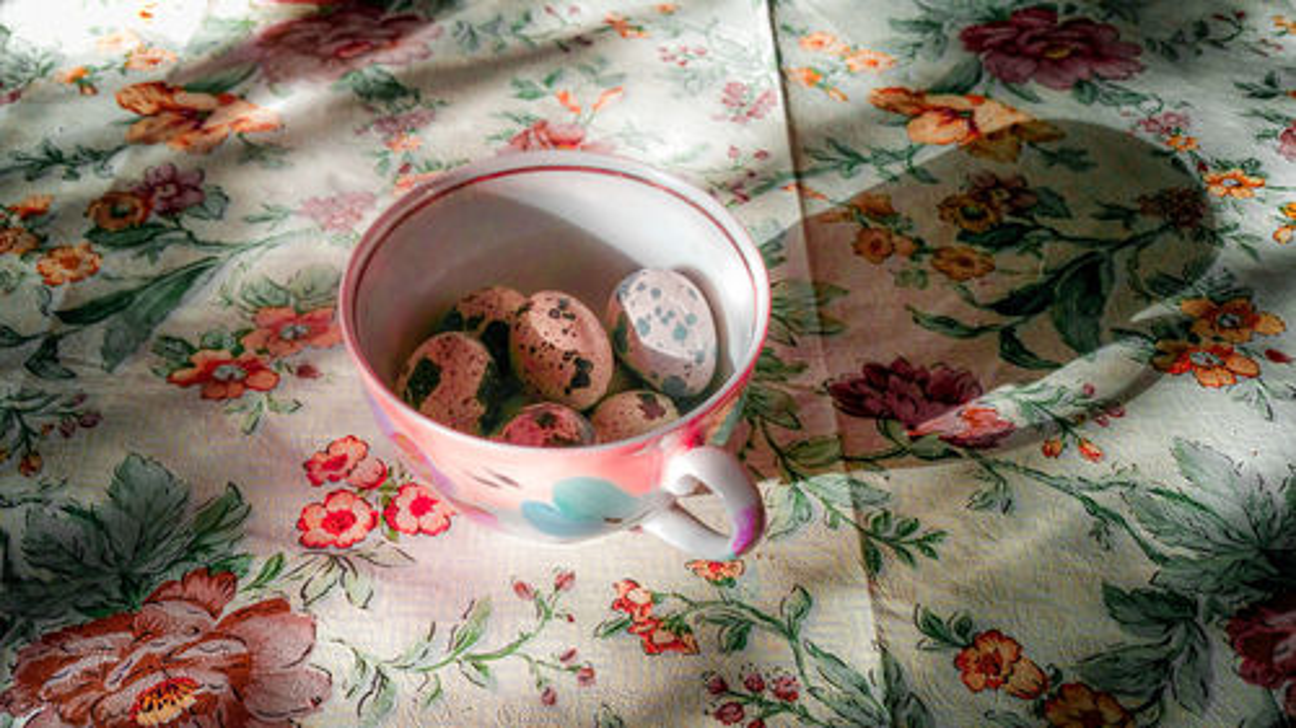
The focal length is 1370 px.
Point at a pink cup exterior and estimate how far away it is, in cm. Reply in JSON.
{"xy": [537, 472], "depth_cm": 27.7}
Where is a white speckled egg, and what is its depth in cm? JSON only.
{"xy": [664, 330], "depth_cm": 32.1}
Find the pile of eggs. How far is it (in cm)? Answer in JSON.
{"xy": [566, 364], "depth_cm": 31.9}
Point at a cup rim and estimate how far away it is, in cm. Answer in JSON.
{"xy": [535, 167], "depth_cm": 32.8}
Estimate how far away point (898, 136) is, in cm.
42.6
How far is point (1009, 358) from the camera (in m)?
0.36
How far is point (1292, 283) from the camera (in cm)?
38.2
